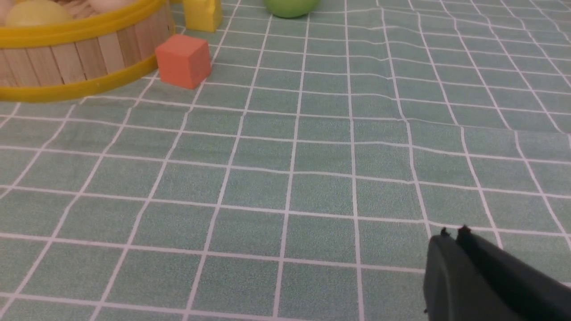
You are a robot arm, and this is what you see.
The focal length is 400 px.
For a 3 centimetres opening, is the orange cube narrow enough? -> No.
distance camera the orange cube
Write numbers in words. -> Thirty-seven centimetres.
